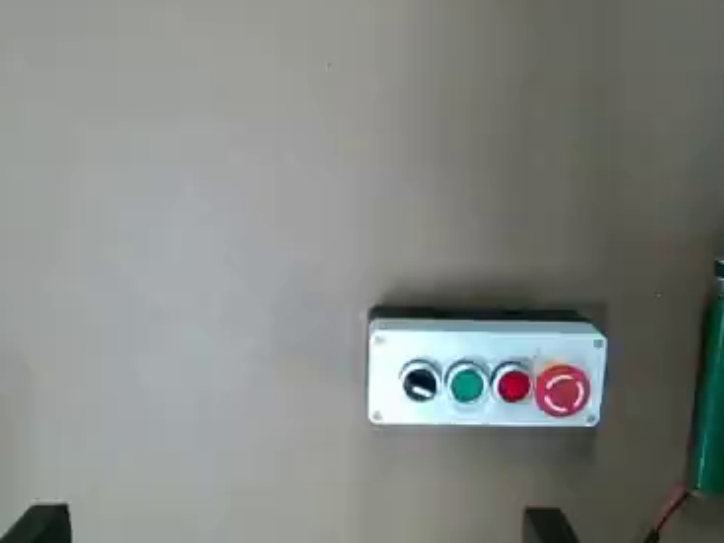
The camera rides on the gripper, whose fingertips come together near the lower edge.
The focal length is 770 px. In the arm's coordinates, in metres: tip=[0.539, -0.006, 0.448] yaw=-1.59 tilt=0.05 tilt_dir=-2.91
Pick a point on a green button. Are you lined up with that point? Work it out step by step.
Green button: pixel (464, 384)
Where the gripper would land: (334, 234)
Gap right in the picture ≈ 0.093 m
Gap up in the picture ≈ -0.098 m
Picture right, in the arm's axes = (cos(yaw), sin(yaw)) = (cos(-1.59), sin(-1.59)) = (-0.019, -1.000)
Picture up, in the arm's axes = (-sin(yaw), cos(yaw)) = (1.000, -0.019)
Move = gap right × picture right + gap up × picture up = 0.093 × (-0.019, -1.000) + (-0.098) × (1.000, -0.019) = (-0.100, -0.091) m
Target = tip + move = (0.539, -0.006) + (-0.100, -0.091) = (0.439, -0.097) m
Length of the move = √((-0.100)² + (-0.091)²) = 0.135 m
Lined up (within 0.02 m)? 0.135 ≥ 0.02, so no
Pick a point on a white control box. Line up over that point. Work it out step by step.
White control box: pixel (533, 374)
Where the gripper would land: (334, 234)
Gap right in the picture ≈ 0.144 m
Gap up in the picture ≈ -0.092 m
Picture right, in the arm's axes = (cos(yaw), sin(yaw)) = (cos(-1.59), sin(-1.59)) = (-0.019, -1.000)
Picture up, in the arm's axes = (-sin(yaw), cos(yaw)) = (1.000, -0.019)
Move = gap right × picture right + gap up × picture up = 0.144 × (-0.019, -1.000) + (-0.092) × (1.000, -0.019) = (-0.095, -0.142) m
Target = tip + move = (0.539, -0.006) + (-0.095, -0.142) = (0.444, -0.148) m
Length of the move = √((-0.095)² + (-0.142)²) = 0.171 m
Lined up before the move (within 0.02 m)? 0.171 ≥ 0.02, so no
